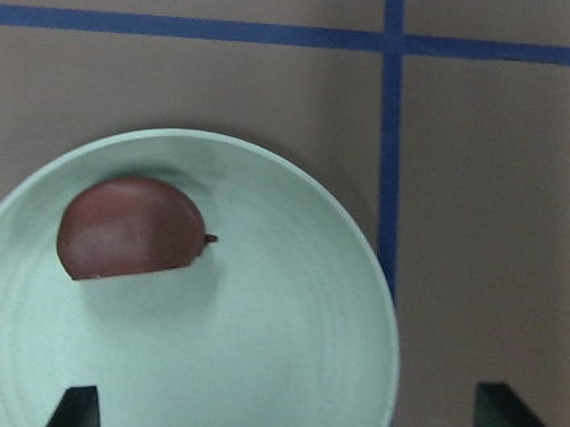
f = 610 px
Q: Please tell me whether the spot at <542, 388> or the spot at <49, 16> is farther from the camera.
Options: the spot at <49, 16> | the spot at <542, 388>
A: the spot at <542, 388>
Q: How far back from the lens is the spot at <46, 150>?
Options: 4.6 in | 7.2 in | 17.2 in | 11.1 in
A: 11.1 in
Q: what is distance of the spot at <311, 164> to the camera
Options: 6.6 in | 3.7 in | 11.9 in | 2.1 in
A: 11.9 in
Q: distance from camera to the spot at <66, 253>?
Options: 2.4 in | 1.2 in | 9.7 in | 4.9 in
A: 9.7 in
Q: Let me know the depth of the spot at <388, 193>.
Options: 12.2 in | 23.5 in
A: 12.2 in
